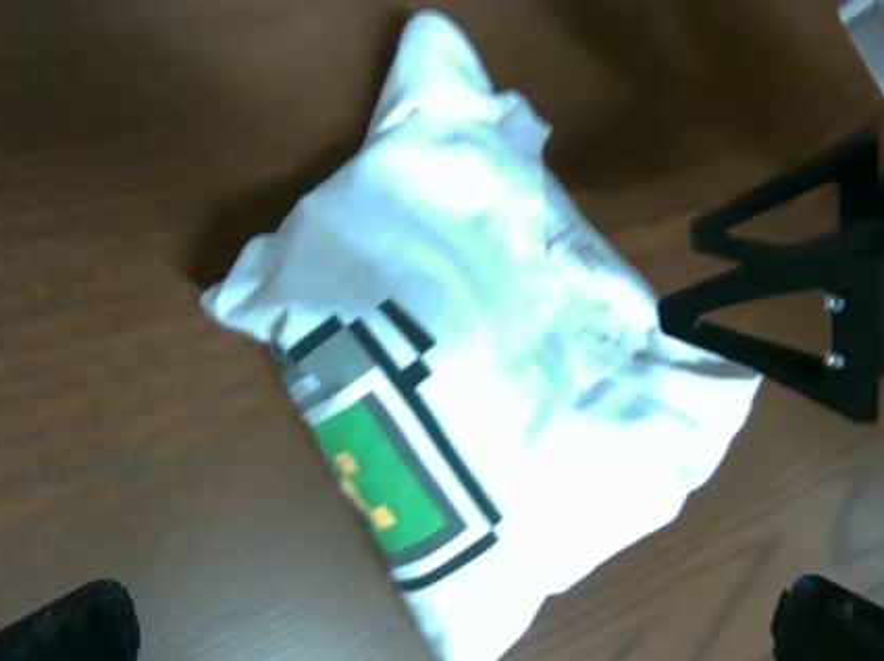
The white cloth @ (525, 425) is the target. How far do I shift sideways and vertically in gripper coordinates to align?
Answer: right 2.9 cm, down 7.0 cm
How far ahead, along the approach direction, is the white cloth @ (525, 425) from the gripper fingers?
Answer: 17.2 cm
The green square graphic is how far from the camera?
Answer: 25.7 cm
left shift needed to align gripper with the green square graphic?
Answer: yes
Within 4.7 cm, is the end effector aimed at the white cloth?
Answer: no
